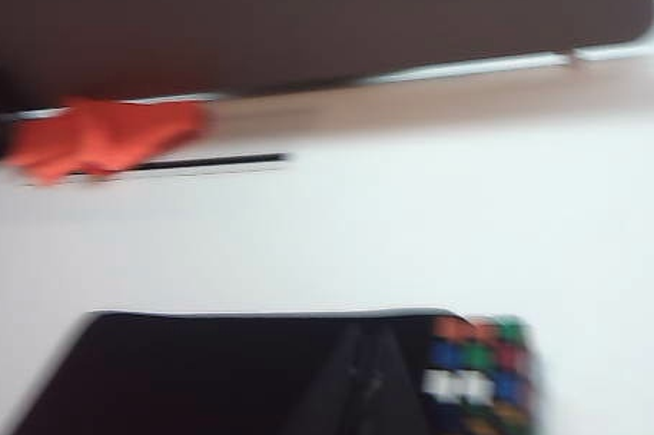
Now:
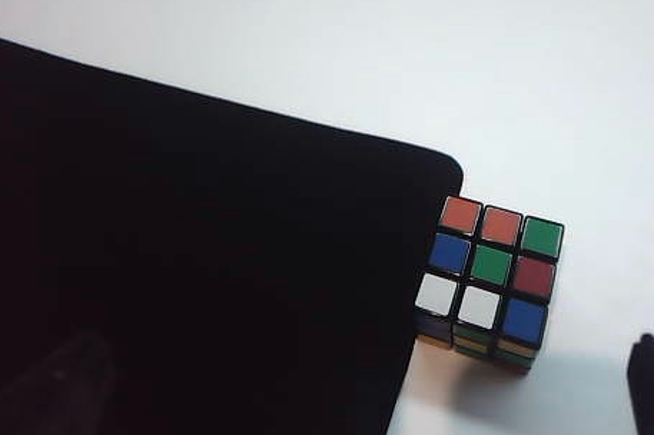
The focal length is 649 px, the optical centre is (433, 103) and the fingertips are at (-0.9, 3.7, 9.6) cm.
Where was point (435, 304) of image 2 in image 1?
[447, 392]
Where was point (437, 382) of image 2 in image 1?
out of view
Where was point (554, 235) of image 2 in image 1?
[517, 327]
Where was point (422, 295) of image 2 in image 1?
[436, 388]
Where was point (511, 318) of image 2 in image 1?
[503, 390]
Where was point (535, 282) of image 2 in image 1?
[513, 362]
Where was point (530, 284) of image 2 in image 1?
[509, 364]
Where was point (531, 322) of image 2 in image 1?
[515, 388]
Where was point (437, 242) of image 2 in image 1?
[432, 347]
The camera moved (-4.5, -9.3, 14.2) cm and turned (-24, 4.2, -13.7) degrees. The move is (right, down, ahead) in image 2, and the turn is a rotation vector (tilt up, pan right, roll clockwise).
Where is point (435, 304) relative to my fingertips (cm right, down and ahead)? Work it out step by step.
Match in image 1: (447, 392)
Lens distortion: small
With the camera's turn undone = (447, 392) rotated by (24, -4.2, 13.7) degrees = (368, 96)
Parallax in y = 96 - 304 = -208 px
Pixels from centre = 96 - 103 = -7 px
Depth = (focal length * move down - pixels from centre * move ahead) / parallax = (649 * (-9.3) - (-7) * 14.2) / (-208) = (-6035.7 - (-99.4)) / (-208) = -5936.3 / (-208) = 28.5 cm
Right of the camera = (x - centre x) * depth / focal length = (435 - 433) * 28.5 / 649 = 0.1 cm
Down from the camera = (y - centre y) * depth / focal length = (304 - 103) * 28.5 / 649 = 8.8 cm
Offset = (right, down, depth) - fingertips = (0.1, 8.8, 28.5) - (-0.9, 3.7, 9.6) = (1.0, 5.1, 18.9) cm
Between the fingers? no
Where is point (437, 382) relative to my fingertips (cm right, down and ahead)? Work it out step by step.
Match in image 1: out of view, so can't triangulate
Estimated depth ~ 31.5 cm
Right of the camera = (x - centre x) * depth / focal length = (437 - 433) * 31.5 / 649 = 0.2 cm
Down from the camera = (y - centre y) * depth / focal length = (382 - 103) * 31.5 / 649 = 13.5 cm
Offset = (right, down, depth) - fingertips = (0.2, 13.5, 31.5) - (-0.9, 3.7, 9.6) = (1.1, 9.8, 21.9) cm
Between the fingers? no
